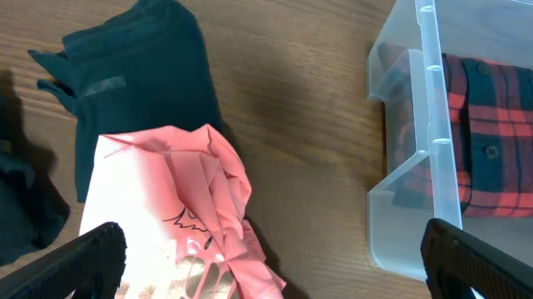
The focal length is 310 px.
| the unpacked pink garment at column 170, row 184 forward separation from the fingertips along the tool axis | 0.101 m. |
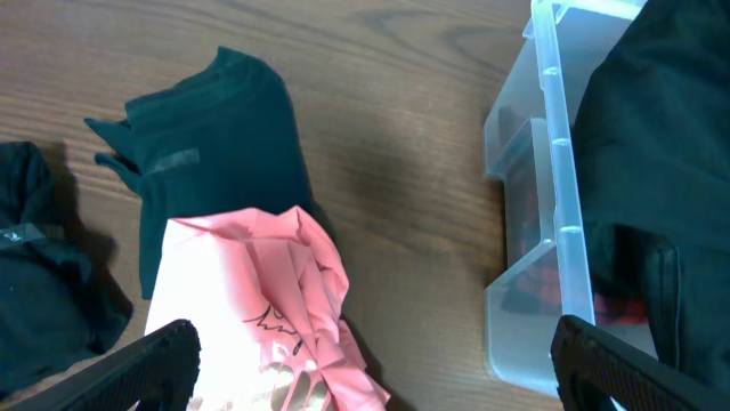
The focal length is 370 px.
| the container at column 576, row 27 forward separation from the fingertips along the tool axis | 0.202 m. |
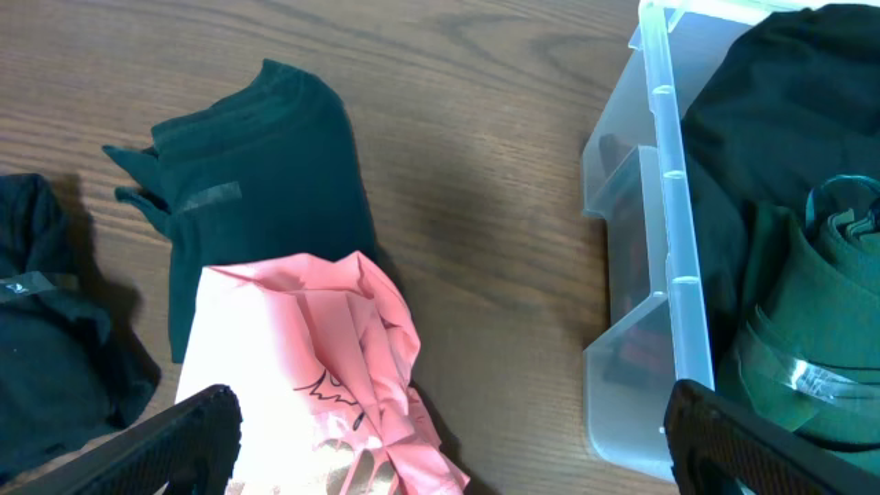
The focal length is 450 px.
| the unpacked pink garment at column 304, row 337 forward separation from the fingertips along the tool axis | 0.102 m. |
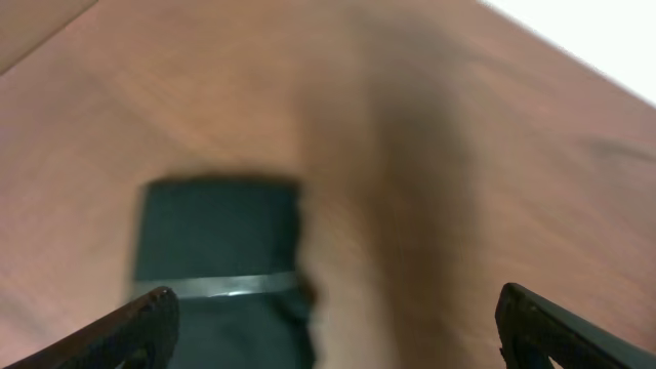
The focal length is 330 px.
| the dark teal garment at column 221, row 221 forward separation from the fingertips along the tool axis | 0.140 m. |
